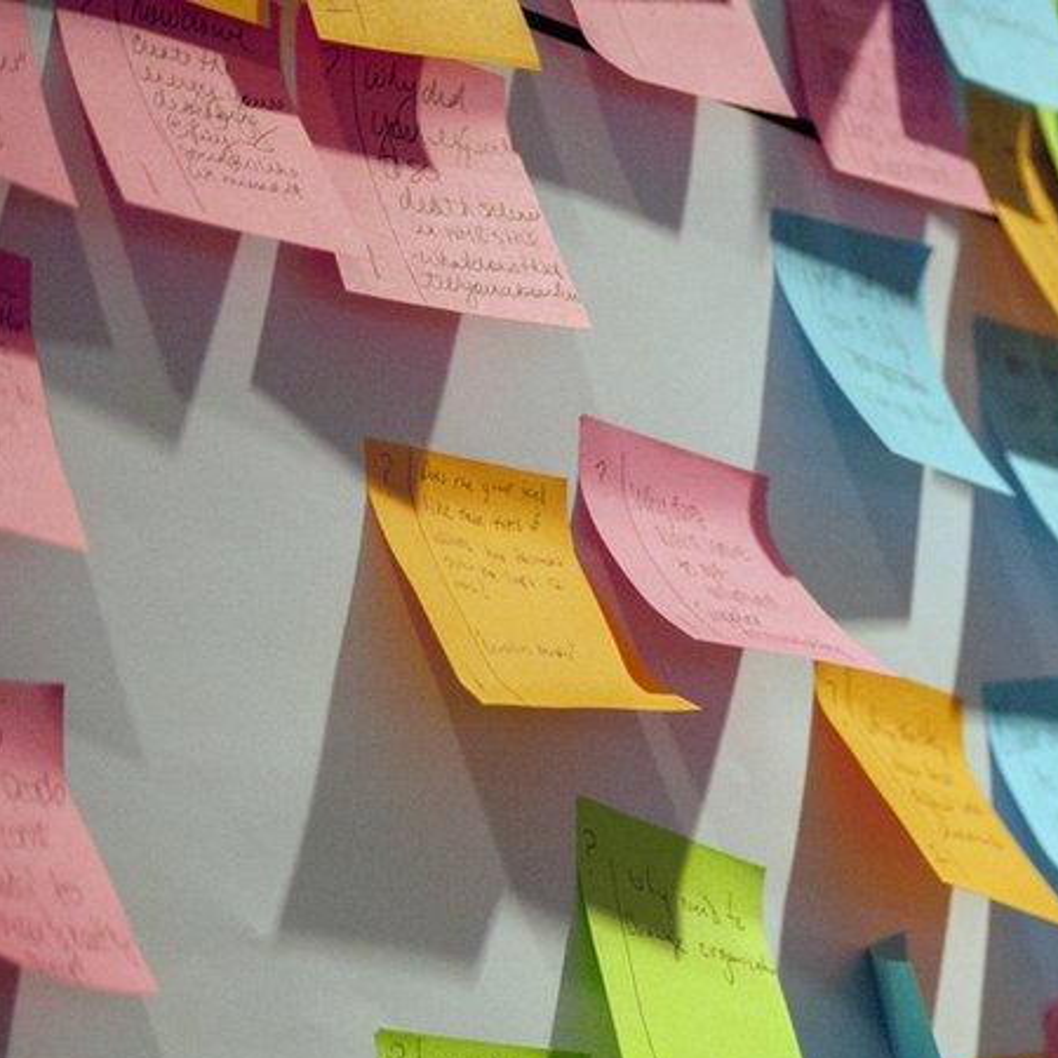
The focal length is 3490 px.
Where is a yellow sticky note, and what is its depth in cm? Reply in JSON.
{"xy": [504, 581], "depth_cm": 82.6}
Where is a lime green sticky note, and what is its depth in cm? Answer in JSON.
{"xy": [690, 972], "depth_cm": 85.2}
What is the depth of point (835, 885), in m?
0.897
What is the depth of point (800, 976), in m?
0.885
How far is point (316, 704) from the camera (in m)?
0.797
